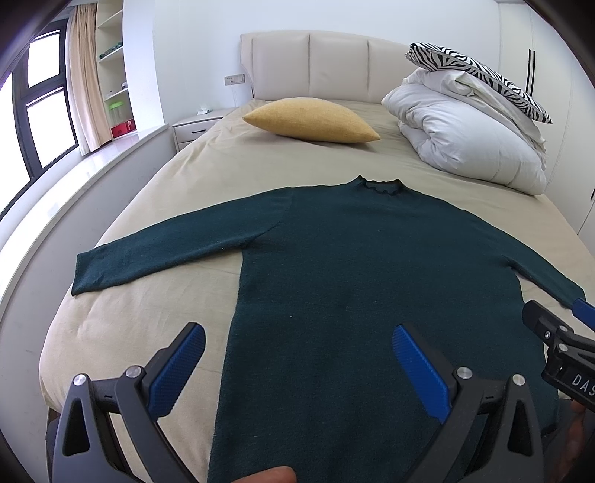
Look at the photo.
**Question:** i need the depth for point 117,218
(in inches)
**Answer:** 15.0 in

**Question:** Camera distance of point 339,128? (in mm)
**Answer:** 599 mm

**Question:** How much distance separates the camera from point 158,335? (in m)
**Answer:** 0.214 m

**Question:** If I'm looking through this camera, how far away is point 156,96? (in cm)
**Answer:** 137.4 cm

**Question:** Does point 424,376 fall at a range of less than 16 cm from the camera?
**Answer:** yes

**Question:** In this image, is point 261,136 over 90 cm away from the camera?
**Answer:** no

